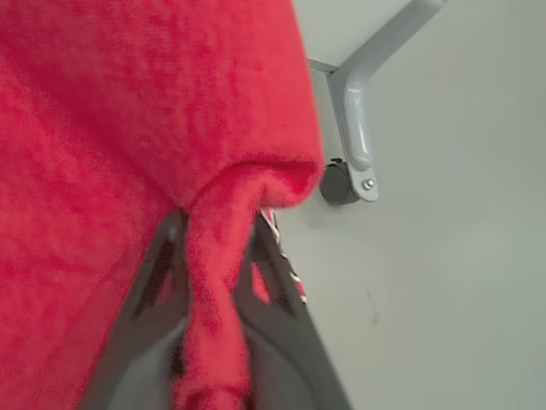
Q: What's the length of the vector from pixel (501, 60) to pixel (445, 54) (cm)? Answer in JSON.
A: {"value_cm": 19.5}
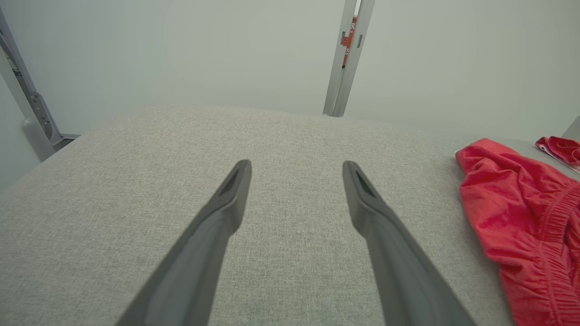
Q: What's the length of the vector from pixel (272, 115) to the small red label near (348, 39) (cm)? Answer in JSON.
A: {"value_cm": 40.5}
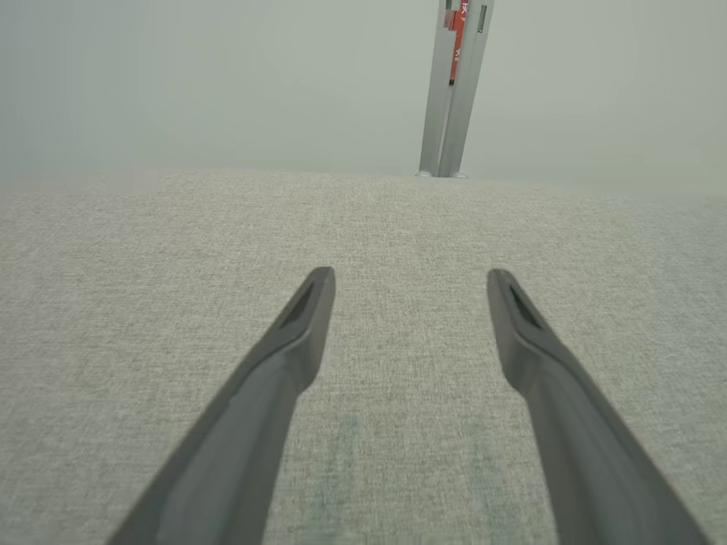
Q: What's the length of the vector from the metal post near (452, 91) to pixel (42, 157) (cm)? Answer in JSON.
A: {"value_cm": 67.5}
